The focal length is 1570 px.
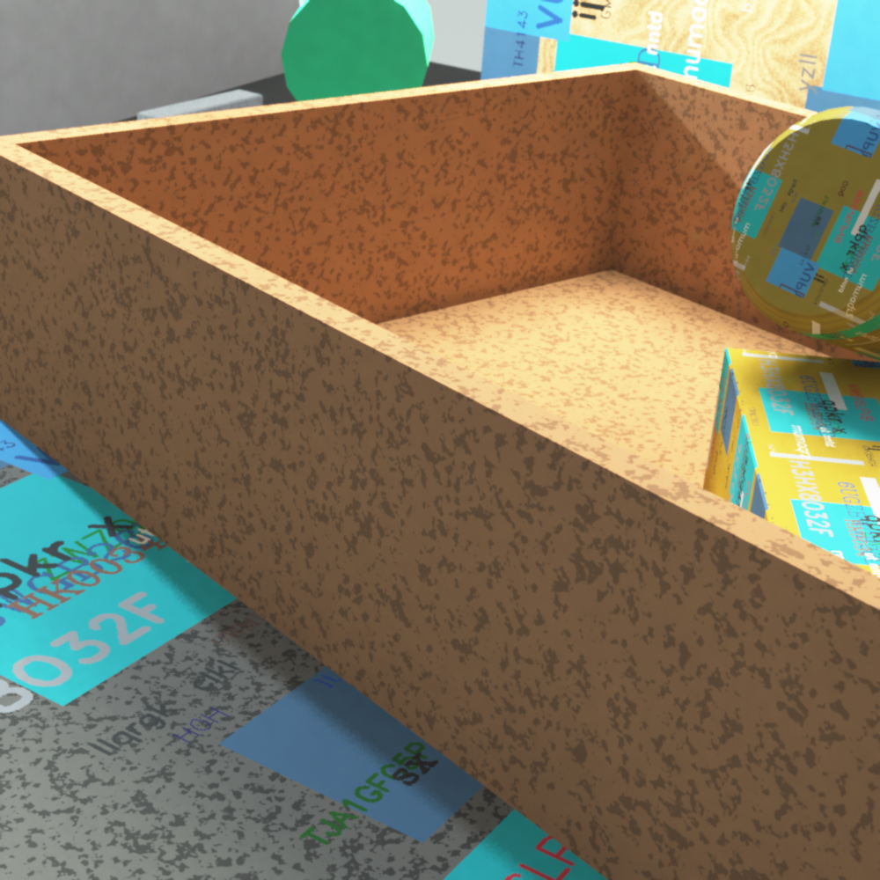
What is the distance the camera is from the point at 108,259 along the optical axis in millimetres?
577

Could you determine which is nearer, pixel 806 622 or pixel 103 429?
pixel 806 622

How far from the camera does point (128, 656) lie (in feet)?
1.72

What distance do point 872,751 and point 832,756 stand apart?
1.2 cm

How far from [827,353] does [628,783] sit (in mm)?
444

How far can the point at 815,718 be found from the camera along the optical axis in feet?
1.21

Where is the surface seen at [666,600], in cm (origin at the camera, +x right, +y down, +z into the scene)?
(5.7, 4.1, 39.6)

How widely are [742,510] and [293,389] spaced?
0.565ft

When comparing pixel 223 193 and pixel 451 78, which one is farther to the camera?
pixel 451 78

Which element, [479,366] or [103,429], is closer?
[103,429]

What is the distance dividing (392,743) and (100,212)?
0.22 metres

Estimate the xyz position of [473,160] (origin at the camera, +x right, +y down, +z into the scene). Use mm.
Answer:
(17, -145, 815)

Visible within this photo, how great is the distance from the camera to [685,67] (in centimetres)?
121.5

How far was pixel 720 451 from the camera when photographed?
0.60 meters

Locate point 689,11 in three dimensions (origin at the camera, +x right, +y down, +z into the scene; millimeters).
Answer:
(191, -327, 1199)

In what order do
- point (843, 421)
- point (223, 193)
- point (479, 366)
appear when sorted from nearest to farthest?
point (843, 421) → point (223, 193) → point (479, 366)

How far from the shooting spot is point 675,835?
1.358 feet

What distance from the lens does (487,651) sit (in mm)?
458

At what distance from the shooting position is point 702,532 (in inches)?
15.03

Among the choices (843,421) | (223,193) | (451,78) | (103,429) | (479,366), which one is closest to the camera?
(843,421)

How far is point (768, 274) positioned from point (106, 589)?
0.27 m

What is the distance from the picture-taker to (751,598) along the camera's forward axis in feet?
1.23

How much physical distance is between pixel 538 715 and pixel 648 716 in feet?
0.14
